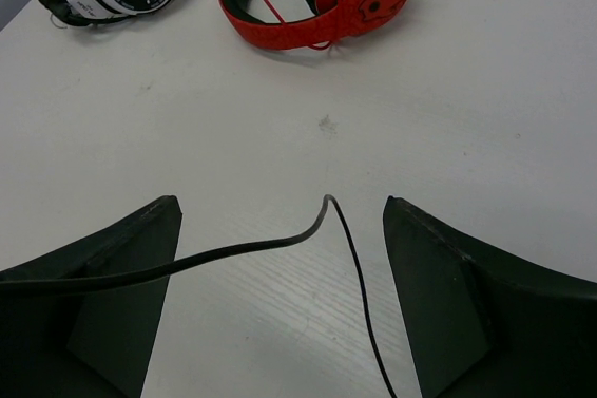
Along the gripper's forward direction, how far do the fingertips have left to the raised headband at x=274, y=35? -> 9.0 in from the fingertips.
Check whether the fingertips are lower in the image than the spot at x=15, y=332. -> No.
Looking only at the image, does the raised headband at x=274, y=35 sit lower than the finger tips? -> No.
